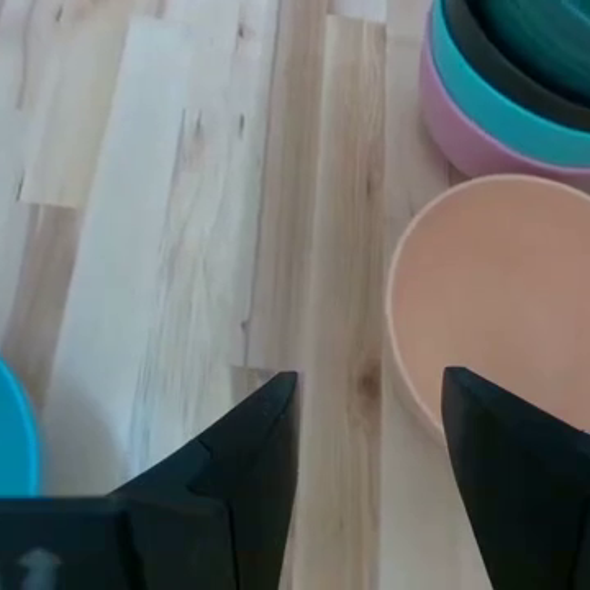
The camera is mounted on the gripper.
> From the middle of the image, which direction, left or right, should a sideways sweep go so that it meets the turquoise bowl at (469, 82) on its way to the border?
Right.
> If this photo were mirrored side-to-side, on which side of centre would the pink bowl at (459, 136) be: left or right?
Left.
